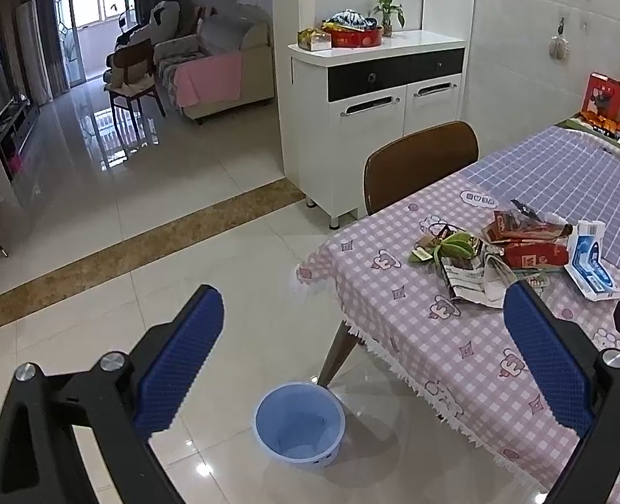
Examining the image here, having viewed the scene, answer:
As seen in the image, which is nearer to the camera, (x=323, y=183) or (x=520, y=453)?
(x=520, y=453)

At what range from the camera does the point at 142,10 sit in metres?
4.33

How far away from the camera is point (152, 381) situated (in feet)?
0.29

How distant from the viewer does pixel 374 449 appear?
1.02 metres

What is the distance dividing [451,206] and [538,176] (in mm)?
325

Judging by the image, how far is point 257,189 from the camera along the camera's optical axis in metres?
2.11

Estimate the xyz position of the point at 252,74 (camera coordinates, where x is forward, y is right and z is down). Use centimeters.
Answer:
(275.8, -53.5, -148.9)

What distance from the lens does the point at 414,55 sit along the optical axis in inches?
55.23

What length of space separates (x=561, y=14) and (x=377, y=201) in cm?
129.6

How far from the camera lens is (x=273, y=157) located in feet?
7.86

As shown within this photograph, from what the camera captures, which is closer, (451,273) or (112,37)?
(451,273)

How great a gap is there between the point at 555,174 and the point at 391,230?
0.55 metres

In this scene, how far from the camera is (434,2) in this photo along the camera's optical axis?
1508 mm

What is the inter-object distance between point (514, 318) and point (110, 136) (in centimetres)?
359.6

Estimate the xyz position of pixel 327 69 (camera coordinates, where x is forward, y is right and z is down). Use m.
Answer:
(1.230, 0.053, -0.690)

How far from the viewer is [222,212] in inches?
77.39

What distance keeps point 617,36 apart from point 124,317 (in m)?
2.44

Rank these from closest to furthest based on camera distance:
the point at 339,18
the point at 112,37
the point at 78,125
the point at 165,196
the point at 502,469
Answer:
the point at 502,469 < the point at 339,18 < the point at 165,196 < the point at 78,125 < the point at 112,37

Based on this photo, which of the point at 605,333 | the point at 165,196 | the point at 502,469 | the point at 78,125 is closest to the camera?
the point at 605,333

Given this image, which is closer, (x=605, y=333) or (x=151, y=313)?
(x=605, y=333)

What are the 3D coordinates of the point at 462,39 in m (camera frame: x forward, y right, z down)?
(1.488, 0.780, -1.094)

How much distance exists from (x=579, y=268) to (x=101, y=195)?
2.61 meters

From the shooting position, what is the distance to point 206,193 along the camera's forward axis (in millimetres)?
2113
